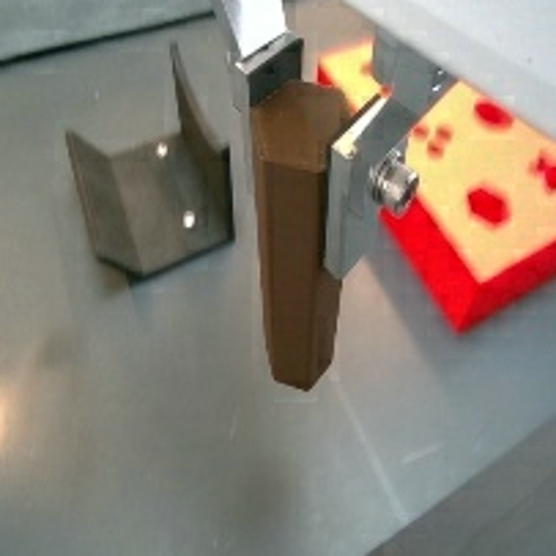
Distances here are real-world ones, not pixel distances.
From the spot at pixel (486, 141) to the spot at pixel (17, 332) it is 38 centimeters.
Of the spot at pixel (338, 477) and the spot at pixel (58, 319), the more remote from the camera is the spot at pixel (58, 319).
The scene depth at the spot at pixel (17, 332) is 31 centimeters.
